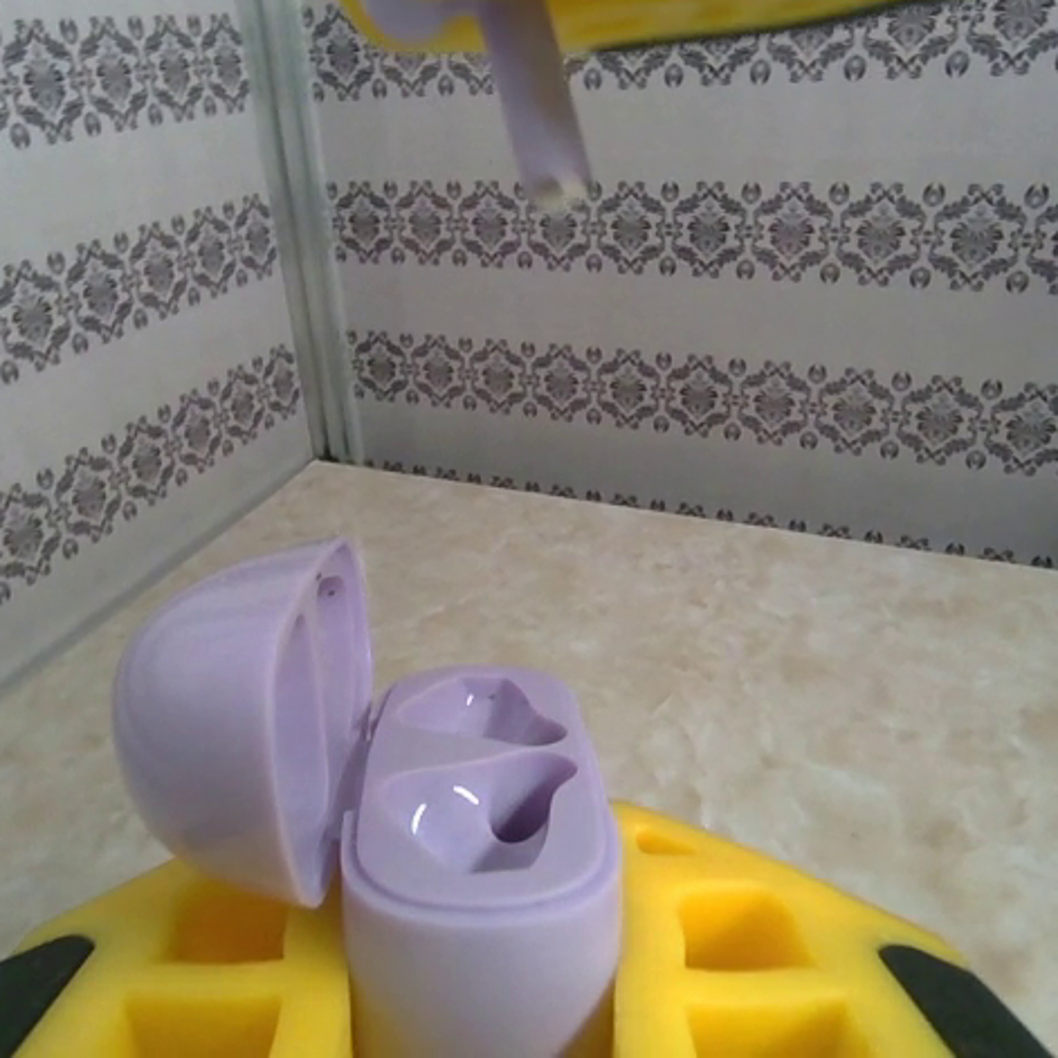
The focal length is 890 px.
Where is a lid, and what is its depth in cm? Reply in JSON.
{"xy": [245, 686], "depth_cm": 5.7}
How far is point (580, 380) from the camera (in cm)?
75.9
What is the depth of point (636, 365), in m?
0.730
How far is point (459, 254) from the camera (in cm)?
75.1
